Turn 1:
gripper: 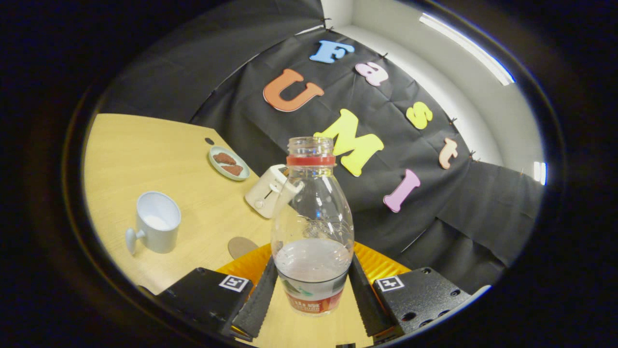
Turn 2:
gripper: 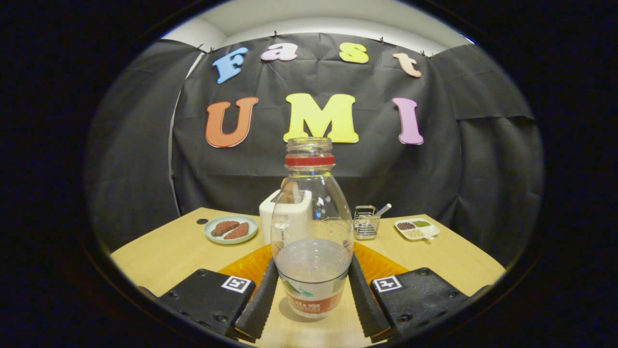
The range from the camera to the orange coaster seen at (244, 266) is 0.088 metres.
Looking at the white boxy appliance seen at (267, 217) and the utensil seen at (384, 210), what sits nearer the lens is the white boxy appliance.
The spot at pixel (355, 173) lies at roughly 0.703 metres from the camera.
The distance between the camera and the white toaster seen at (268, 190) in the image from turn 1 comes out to 0.485 metres.
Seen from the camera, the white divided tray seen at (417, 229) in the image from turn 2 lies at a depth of 0.454 metres.
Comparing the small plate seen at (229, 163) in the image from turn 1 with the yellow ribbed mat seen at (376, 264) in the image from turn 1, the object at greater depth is the small plate.
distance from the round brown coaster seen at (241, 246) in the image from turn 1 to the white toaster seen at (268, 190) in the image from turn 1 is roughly 0.217 metres
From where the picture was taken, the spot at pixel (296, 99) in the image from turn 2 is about 0.700 metres away.
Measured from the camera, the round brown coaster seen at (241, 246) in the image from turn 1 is 0.332 metres away.
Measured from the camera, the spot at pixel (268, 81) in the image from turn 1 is 0.813 metres away.
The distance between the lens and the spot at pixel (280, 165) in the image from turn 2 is 0.720 metres.
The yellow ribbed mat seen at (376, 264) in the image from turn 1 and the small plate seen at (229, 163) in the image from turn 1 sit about 0.700 metres from each other.
